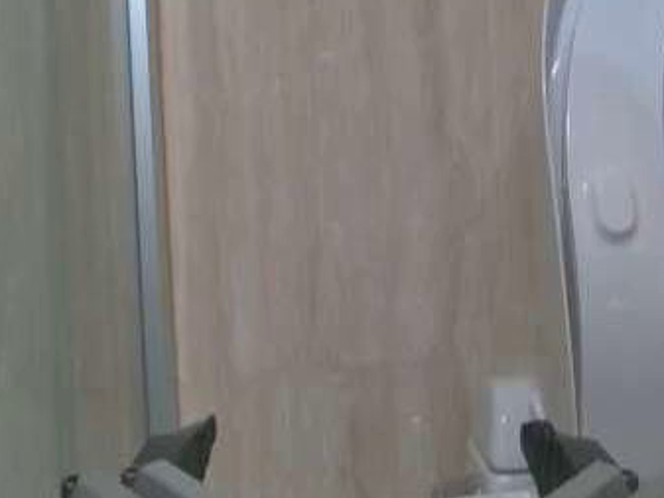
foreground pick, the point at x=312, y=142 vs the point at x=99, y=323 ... the point at x=99, y=323
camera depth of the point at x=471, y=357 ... 78 cm
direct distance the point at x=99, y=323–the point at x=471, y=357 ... 43 cm
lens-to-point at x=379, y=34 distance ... 81 cm
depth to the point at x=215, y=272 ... 78 cm
